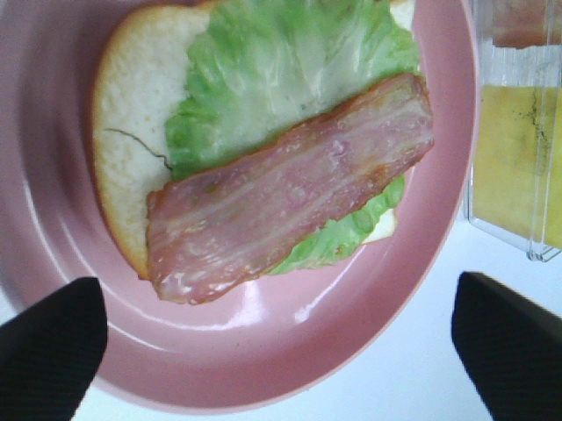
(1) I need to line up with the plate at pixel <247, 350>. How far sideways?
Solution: 1.4 centimeters left.
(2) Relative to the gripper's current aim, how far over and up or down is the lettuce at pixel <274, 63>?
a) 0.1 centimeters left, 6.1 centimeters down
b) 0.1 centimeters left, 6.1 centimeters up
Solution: b) 0.1 centimeters left, 6.1 centimeters up
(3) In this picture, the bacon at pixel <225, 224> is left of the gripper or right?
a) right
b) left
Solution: b) left
